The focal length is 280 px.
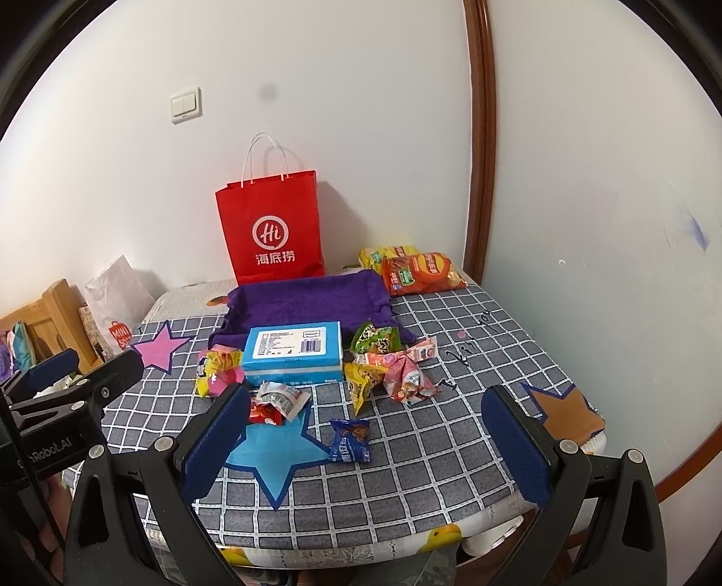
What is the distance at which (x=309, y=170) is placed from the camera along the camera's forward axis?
641mm

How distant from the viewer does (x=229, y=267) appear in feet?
2.395

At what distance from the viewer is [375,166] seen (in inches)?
26.41

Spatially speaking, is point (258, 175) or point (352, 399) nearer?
point (352, 399)

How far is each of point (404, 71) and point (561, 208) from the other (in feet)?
1.713

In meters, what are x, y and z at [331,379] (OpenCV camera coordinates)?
(-0.055, 0.113, 0.417)

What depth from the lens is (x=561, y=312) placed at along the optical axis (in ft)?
1.754

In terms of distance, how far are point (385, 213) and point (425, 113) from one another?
318 mm

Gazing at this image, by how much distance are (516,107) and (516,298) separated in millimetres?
532

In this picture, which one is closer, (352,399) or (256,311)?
(352,399)

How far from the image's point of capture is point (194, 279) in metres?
0.721

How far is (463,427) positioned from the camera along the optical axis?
336 millimetres

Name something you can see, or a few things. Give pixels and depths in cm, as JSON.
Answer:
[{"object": "dark blue packet", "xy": [350, 440], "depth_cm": 31.7}, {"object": "red paper bag", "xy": [271, 230], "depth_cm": 58.8}, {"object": "blue box", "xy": [293, 354], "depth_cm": 39.7}, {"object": "purple cloth tray", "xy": [307, 302], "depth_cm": 61.7}, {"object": "orange star", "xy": [564, 410], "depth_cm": 32.9}, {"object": "green packet", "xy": [375, 338], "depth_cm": 43.7}]

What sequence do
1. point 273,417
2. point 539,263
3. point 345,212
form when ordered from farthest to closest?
point 345,212, point 539,263, point 273,417

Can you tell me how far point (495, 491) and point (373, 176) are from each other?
72.9 cm

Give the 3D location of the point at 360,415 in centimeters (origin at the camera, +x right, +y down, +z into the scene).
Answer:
(-0.8, 15.3, 36.9)

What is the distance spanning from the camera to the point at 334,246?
2.539 ft

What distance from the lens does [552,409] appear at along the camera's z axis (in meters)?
0.337
